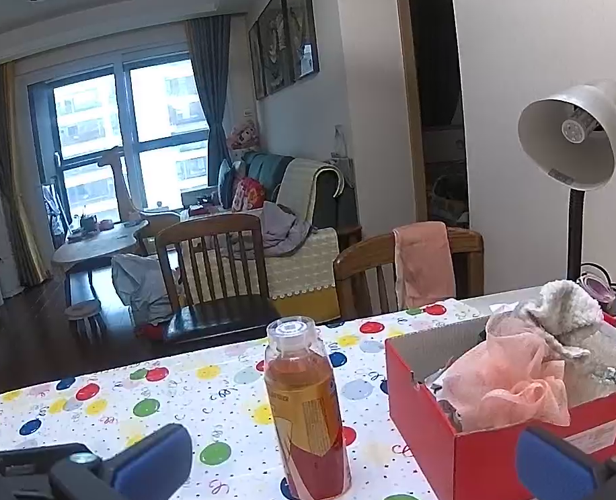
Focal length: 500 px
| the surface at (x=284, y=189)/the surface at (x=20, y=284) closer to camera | the surface at (x=284, y=189) |
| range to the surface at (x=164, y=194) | 4.74 m |
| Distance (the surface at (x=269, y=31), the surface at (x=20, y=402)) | 3.24 m |
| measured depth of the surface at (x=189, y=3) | 3.84 m |
